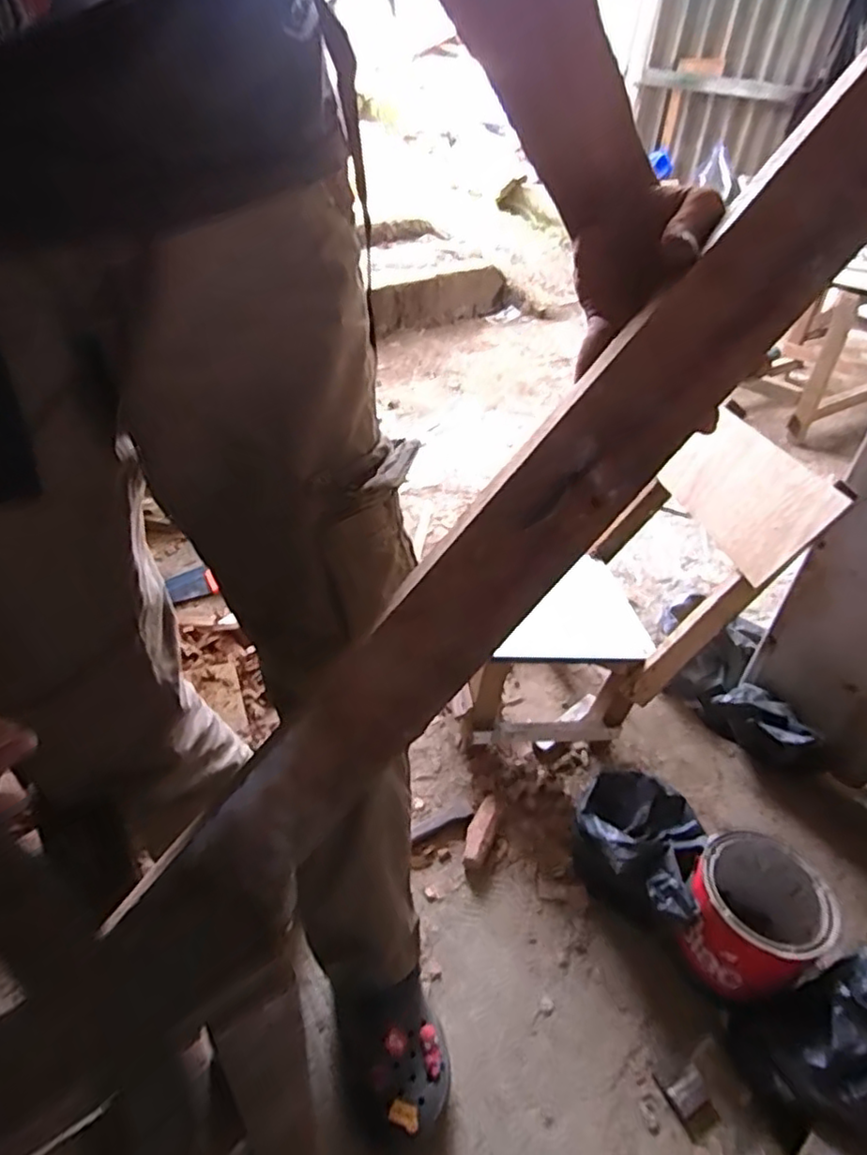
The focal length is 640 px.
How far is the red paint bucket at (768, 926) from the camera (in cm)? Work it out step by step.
Edge pixels: (745, 830), (745, 1001)
Actual size ≈ 21.4 cm
Size in the image = 1001 - 830 = 171 px
Distance from the camera = focal length · actual size / size in the image = 640 · 21.4 / 171 = 80.1 cm
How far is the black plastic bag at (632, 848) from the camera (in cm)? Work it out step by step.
Edge pixels: (639, 771), (640, 924)
Actual size ≈ 20.7 cm
Size in the image = √((640 - 639)² + (924 - 771)²) = 153 px
Distance from the camera = focal length · actual size / size in the image = 640 · 20.7 / 153 = 86.6 cm
